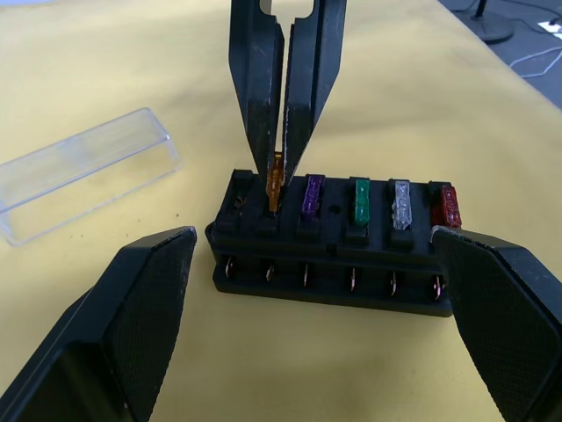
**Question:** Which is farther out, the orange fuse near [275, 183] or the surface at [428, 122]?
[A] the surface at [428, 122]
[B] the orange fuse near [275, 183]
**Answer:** A

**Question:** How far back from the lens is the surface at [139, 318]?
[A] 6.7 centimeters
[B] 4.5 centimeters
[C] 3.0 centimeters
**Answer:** A

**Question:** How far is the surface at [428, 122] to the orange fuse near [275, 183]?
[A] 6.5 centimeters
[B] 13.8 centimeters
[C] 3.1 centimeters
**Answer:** B

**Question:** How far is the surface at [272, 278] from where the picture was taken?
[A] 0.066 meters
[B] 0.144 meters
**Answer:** B

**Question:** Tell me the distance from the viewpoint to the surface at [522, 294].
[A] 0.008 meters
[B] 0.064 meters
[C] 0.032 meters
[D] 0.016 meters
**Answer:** B

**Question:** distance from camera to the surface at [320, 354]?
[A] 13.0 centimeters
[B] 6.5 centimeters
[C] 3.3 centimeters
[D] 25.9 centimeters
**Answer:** A

